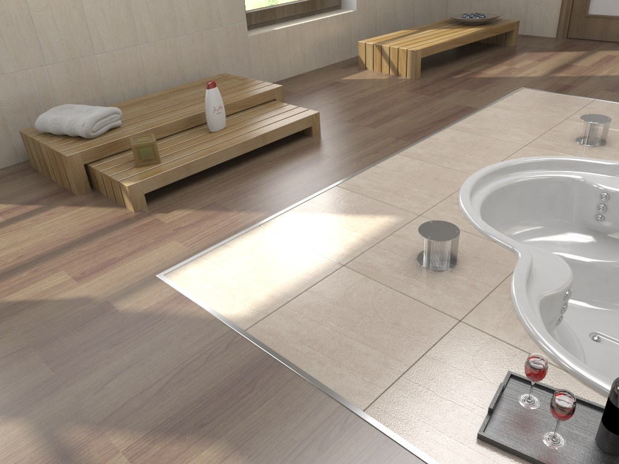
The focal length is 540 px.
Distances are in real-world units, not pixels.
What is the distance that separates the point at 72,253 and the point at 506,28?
13.8 feet

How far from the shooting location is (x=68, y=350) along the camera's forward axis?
1722 millimetres

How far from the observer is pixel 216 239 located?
7.44ft

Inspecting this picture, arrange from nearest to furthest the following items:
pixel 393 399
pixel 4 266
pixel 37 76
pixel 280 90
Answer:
pixel 393 399, pixel 4 266, pixel 37 76, pixel 280 90

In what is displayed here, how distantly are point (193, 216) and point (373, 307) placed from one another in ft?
3.42

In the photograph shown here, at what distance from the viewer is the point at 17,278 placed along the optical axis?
210 cm

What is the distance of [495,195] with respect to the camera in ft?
8.72

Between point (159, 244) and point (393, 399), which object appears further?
point (159, 244)

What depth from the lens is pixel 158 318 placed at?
1.83 meters

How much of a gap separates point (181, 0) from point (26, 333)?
2588mm

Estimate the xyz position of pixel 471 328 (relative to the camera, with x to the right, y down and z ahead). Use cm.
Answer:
(51, 31, 169)

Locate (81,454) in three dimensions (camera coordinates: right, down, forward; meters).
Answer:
(-0.58, 0.57, 1.38)

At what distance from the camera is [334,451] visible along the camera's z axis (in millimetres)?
1338

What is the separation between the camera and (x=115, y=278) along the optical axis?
2.06 m

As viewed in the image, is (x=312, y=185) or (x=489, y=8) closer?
(x=312, y=185)

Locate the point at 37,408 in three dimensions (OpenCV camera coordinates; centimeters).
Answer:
(-77, 50, 152)

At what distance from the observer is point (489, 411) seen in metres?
1.38

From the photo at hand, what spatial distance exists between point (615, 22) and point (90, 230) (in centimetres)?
476

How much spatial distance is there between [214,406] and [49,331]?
2.33ft

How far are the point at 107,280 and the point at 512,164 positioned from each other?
198 centimetres

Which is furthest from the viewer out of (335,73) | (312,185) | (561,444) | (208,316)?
(335,73)

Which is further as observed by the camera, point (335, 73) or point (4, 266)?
point (335, 73)

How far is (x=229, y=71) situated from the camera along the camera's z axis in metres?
4.04
